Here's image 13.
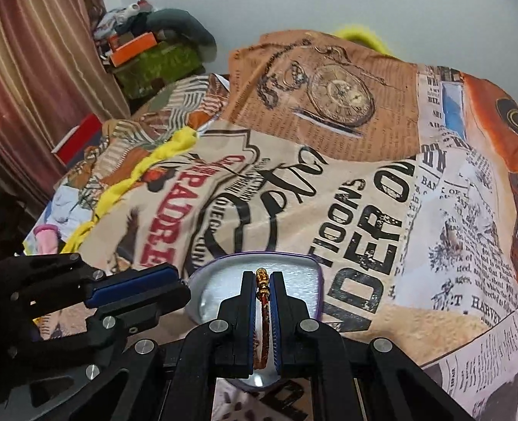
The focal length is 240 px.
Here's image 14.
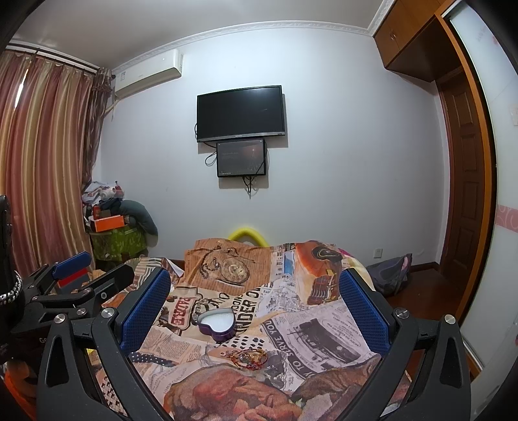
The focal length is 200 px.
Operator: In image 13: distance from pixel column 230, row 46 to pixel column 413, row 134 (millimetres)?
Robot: 1374 millimetres.
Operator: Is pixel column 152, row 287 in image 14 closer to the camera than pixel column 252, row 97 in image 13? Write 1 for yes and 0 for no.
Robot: 1
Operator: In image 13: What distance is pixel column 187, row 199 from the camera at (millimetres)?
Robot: 243 millimetres.
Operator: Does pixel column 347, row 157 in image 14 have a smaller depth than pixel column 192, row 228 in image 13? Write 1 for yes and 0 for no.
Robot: 0
